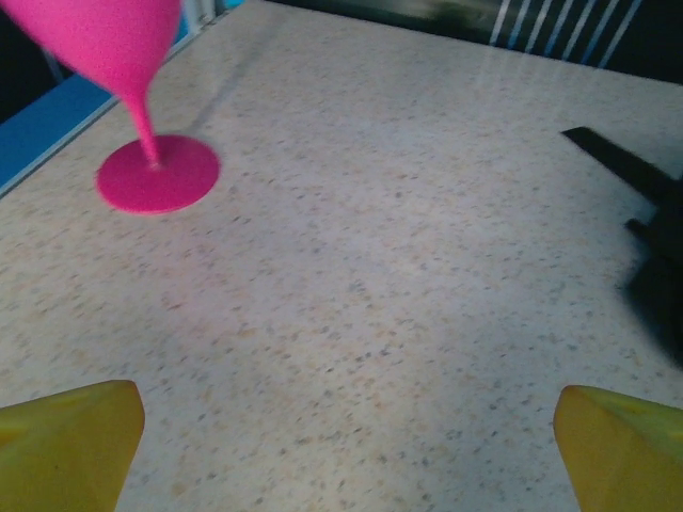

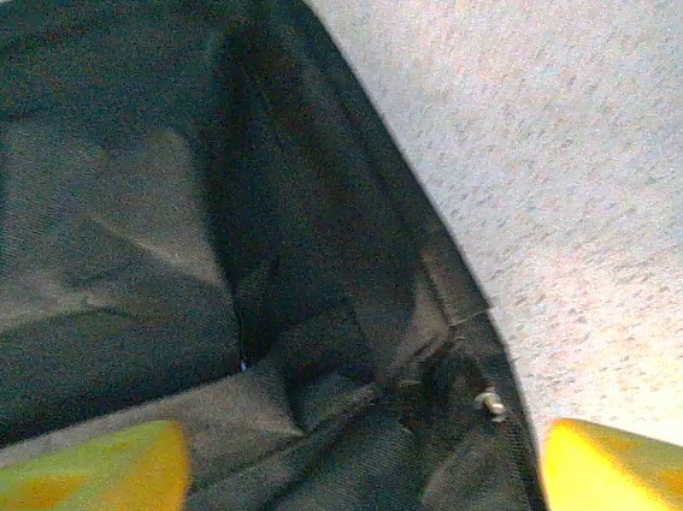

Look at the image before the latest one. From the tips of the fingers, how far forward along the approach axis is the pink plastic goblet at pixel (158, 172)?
About 18.4 cm.
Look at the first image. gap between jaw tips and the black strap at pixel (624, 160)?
Estimated at 31.5 cm.
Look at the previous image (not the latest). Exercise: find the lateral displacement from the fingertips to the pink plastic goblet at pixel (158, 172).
Looks like 11.9 cm to the left.
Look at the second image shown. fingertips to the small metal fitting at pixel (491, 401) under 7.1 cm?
no
